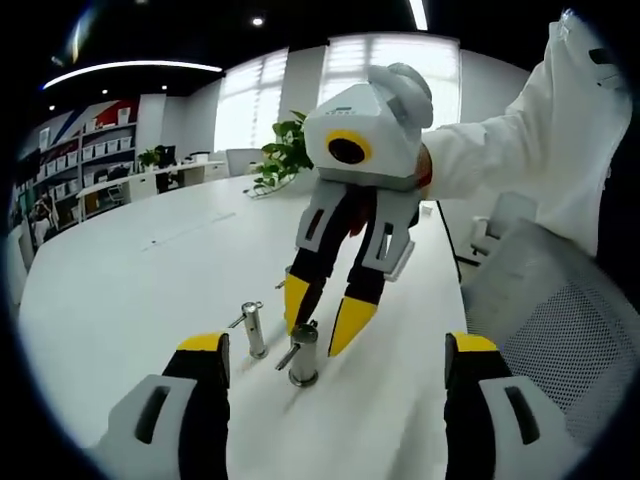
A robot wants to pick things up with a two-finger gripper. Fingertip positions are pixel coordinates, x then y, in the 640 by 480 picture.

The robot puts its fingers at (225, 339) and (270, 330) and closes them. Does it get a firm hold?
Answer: Yes

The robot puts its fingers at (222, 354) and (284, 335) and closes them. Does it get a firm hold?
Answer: No

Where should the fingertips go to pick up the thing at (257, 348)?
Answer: [[232, 318], [268, 351]]

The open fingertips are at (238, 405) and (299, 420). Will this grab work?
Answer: No

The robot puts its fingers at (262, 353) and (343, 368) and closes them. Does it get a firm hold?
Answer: Yes

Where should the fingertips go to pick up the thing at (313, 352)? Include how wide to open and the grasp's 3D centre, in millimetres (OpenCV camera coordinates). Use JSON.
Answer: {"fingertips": [[275, 357], [328, 366]], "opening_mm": 42, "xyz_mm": [-24, 91, 144]}

